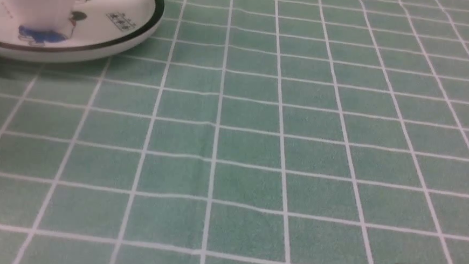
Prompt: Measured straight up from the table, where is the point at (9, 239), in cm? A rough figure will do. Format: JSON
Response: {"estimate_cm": 0}

